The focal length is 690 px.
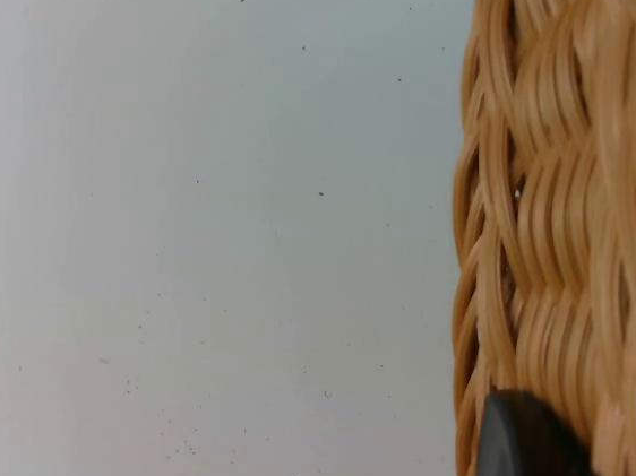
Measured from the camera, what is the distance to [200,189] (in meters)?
0.278

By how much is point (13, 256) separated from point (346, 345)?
0.433ft

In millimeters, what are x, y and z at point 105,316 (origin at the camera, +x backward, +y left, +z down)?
(-261, 80, 29)

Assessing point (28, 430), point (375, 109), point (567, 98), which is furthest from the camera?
point (375, 109)

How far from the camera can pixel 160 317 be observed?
265mm

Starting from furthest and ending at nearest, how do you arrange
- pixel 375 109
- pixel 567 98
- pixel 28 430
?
1. pixel 375 109
2. pixel 28 430
3. pixel 567 98

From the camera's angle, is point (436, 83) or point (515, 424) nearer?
point (515, 424)

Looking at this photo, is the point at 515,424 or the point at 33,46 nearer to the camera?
the point at 515,424

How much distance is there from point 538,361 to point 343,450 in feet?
0.596

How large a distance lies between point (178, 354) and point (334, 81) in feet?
0.433

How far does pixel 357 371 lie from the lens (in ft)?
0.913

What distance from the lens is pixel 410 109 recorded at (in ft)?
0.999

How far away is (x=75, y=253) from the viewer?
0.263m

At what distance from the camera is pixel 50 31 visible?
0.276 metres

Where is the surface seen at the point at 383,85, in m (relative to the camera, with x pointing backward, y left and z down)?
(-0.304, -0.028, -0.067)

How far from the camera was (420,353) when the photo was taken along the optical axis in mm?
286

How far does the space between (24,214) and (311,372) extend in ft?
0.411

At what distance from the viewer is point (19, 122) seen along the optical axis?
0.876ft

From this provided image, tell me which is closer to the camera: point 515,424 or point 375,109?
point 515,424

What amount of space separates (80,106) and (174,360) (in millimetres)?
106

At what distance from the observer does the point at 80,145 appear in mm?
271

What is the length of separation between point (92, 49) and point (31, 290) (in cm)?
9.9

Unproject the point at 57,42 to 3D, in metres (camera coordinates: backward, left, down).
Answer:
(-0.276, 0.103, -0.078)
